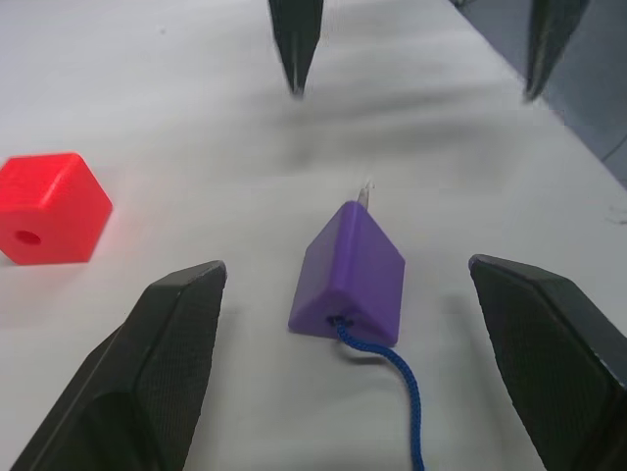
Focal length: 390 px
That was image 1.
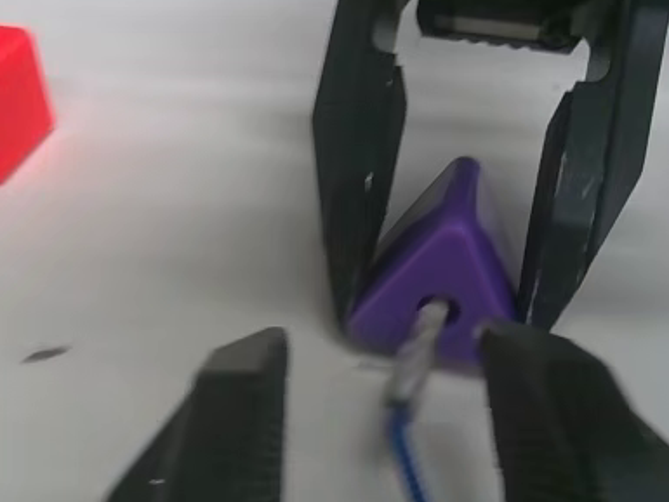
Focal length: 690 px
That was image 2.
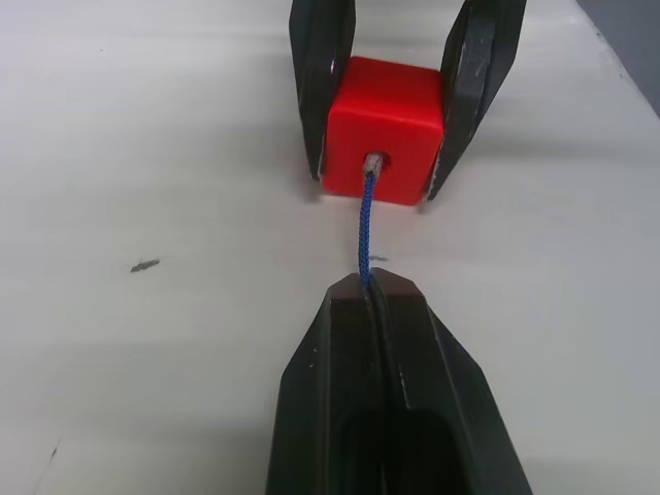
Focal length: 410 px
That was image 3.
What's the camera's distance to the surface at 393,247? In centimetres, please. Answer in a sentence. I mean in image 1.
It's 11.2 cm away.
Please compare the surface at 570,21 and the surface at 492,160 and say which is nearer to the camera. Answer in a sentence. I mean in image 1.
Pretty sure it's the surface at 570,21.
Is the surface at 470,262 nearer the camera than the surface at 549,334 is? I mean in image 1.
no
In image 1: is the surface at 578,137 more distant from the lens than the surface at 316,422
yes
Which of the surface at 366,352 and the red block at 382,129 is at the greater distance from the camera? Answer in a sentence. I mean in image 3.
The red block at 382,129 sits farther back.
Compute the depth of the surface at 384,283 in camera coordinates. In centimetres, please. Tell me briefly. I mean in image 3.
Depth: 8.7 cm.
